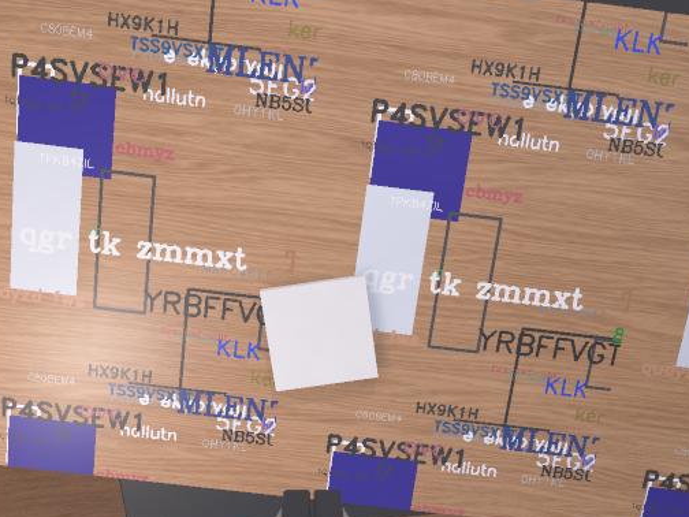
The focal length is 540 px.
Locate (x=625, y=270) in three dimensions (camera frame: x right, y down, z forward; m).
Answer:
(0.202, 0.009, 0.401)

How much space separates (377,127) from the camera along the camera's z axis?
376 mm

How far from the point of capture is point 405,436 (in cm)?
40.9

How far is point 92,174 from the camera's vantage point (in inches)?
14.47

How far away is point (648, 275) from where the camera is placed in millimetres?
403

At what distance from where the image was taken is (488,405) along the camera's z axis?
40.9cm

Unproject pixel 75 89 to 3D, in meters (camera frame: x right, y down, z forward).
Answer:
(-0.184, -0.115, 0.359)

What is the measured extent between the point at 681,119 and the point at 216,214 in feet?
1.080

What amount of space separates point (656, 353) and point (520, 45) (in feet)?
0.803

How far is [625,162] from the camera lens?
390mm

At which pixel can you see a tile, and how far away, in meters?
(319, 333), 0.384 meters

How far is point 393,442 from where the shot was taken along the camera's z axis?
1.340 feet

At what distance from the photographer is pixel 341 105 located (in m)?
0.372
